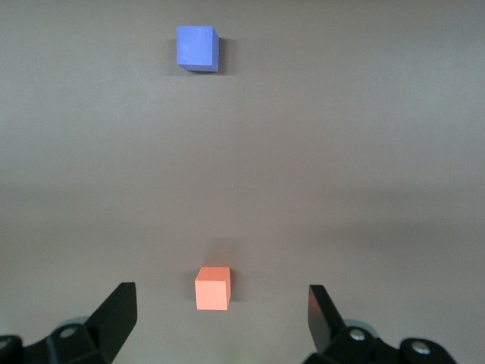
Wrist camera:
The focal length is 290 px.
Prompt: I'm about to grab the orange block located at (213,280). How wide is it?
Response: 6.8cm.

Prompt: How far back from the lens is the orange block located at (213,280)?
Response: 56.6cm.

